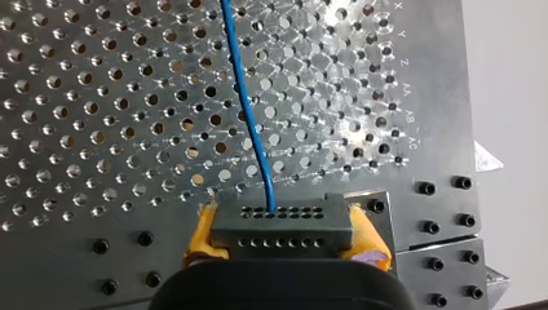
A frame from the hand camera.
Of the pair point (494, 114) and point (16, 40), the one farther out is point (494, 114).
Point (188, 164) has a depth from the camera of 276 millimeters.
Seen from the camera, point (518, 44) lies at a depth of 324 millimeters.
Point (477, 176) sits 331 millimeters from the camera.
